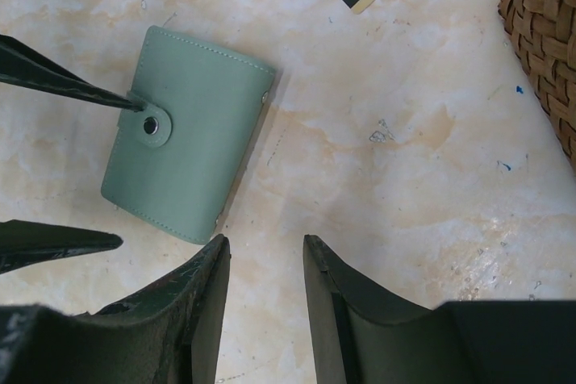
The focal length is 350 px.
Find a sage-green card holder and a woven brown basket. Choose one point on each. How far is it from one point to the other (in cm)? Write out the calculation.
Sage-green card holder: pixel (202, 85), depth ≈ 18.5 cm
Woven brown basket: pixel (562, 28), depth ≈ 11.1 cm
Offset across the image ≈ 13.2 cm
Depth offset = 18.5 - 11.1 = 7.4 cm
Straight-line distance = √(offset across the image² + depth offset²) = √(13.2² + 7.4²) = 15.1 cm
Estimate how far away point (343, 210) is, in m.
0.184
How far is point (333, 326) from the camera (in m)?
0.079
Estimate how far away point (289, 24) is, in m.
0.188
